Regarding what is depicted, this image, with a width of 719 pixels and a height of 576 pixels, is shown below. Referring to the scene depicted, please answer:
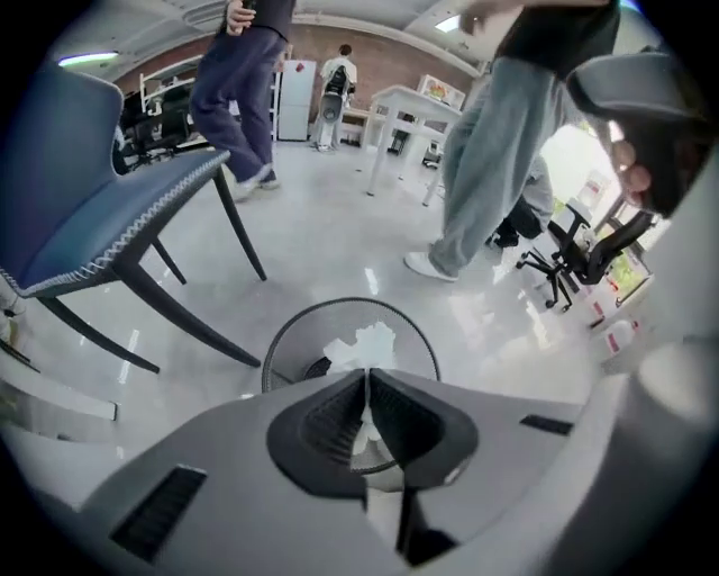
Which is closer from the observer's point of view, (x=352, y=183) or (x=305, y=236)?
(x=305, y=236)

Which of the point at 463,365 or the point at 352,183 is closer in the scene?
the point at 463,365

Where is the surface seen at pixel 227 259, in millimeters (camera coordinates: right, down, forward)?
(-548, -115, 579)

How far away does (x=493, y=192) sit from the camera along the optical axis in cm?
41.5

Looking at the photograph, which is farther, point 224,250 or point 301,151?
point 301,151

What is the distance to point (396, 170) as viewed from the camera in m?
2.01

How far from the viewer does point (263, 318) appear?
47.9 cm

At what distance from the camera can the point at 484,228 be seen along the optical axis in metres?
0.51

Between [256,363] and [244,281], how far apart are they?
12.10 inches

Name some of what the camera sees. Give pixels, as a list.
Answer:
- paper (366, 340)
- bin (301, 324)

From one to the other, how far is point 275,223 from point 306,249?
10.30 inches

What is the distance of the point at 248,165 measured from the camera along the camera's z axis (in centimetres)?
73.8

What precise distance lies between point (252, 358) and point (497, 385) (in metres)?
0.84

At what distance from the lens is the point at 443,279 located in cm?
78.1

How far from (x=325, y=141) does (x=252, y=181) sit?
6.562 ft

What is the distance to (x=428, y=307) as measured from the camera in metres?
0.65

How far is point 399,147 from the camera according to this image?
9.712 feet

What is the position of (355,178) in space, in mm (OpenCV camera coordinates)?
(-66, -1029, 1436)
